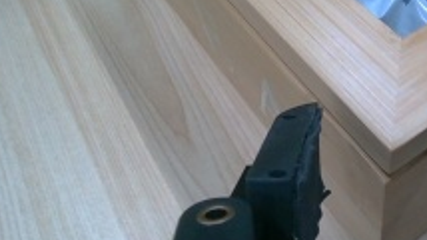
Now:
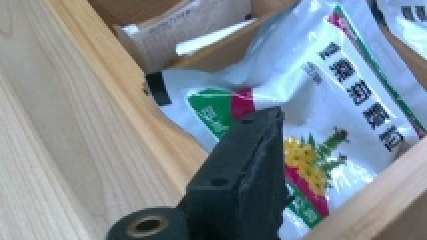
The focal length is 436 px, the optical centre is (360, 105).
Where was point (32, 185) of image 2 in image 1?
[120, 104]
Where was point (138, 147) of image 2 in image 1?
[215, 76]
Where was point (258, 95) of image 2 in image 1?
hidden
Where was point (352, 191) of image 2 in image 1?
out of view
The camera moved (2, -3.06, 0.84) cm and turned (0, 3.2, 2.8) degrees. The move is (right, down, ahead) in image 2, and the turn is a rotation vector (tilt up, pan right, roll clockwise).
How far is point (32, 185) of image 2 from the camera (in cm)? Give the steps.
Same point in image 1: (120, 104)
Lens distortion: small
With the camera's turn undone = (120, 104) rotated by (0, -3.2, -2.8) degrees = (87, 117)
Parallax in y = 117 - 185 = -68 px
Pixels from centre = 117 - 105 = 12 px
Depth = (focal length · move down - pixels from centre · move ahead) / parallax = (436 · (-3.06) - 12 · 0.84) / (-68) = (-1334.16 - 10.08) / (-68) = -1344.24 / (-68) = 19.8 cm
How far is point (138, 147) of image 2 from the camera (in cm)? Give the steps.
Same point in image 1: (215, 76)
Lens distortion: small
With the camera's turn undone = (215, 76) rotated by (0, -3.2, -2.8) degrees = (186, 83)
Parallax in y = 83 - 147 = -64 px
Pixels from centre = 83 - 105 = -22 px
Depth = (focal length · move down - pixels from centre · move ahead) / parallax = (436 · (-3.06) - (-22) · 0.84) / (-64) = (-1334.16 - (-18.48)) / (-64) = -1315.68 / (-64) = 20.6 cm
